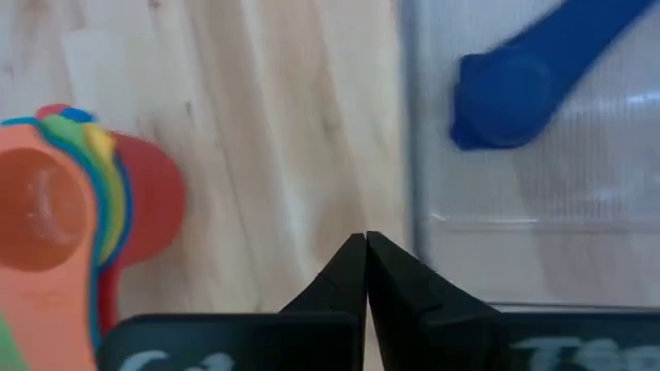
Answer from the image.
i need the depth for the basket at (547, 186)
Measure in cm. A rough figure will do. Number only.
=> 18
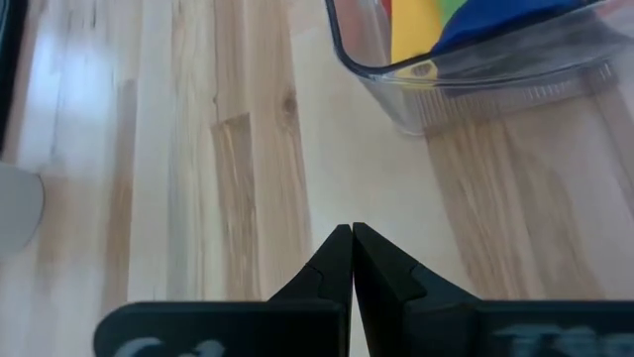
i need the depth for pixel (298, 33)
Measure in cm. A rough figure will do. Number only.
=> 27
